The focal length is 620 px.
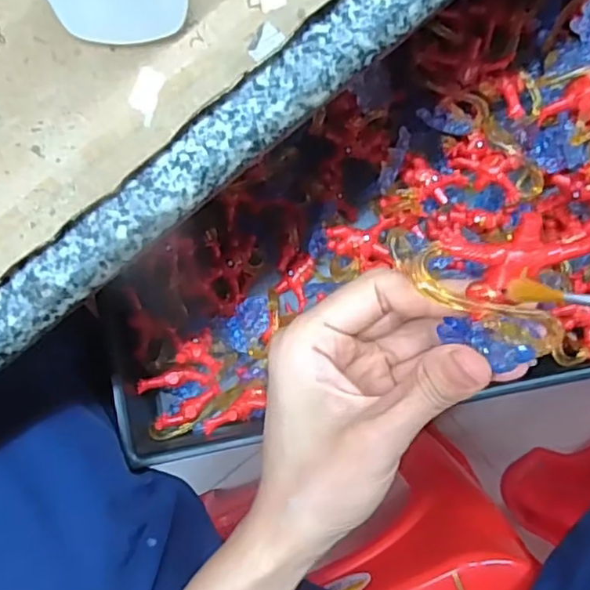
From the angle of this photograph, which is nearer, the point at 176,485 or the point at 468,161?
the point at 176,485

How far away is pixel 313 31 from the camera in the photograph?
22.5 centimetres

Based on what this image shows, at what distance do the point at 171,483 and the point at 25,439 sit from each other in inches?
4.05

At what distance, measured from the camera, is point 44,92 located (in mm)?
207

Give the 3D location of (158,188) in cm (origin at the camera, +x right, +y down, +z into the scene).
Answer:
(-4.8, -3.5, 21.5)

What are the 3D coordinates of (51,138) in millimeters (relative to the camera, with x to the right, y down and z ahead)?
(-82, -51, 206)

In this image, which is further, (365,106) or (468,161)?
(468,161)

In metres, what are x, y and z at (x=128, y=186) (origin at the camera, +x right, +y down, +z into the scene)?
(-0.058, -0.036, 0.215)

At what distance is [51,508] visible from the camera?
296mm

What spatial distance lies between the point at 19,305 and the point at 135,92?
3.21 inches

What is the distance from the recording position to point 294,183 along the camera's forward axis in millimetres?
417

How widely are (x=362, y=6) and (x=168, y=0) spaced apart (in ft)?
0.226

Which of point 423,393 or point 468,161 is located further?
point 468,161

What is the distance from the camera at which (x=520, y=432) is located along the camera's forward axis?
93.1 centimetres

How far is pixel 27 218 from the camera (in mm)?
204

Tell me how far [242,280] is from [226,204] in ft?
0.189

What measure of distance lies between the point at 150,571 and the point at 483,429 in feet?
2.386

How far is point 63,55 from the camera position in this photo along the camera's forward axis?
208 mm

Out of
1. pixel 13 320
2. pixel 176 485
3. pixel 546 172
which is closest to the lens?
pixel 13 320

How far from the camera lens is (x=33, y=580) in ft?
0.964

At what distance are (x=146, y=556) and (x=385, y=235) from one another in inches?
10.06

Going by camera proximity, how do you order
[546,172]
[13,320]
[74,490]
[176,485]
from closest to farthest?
1. [13,320]
2. [74,490]
3. [176,485]
4. [546,172]

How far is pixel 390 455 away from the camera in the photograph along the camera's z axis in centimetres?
21.7
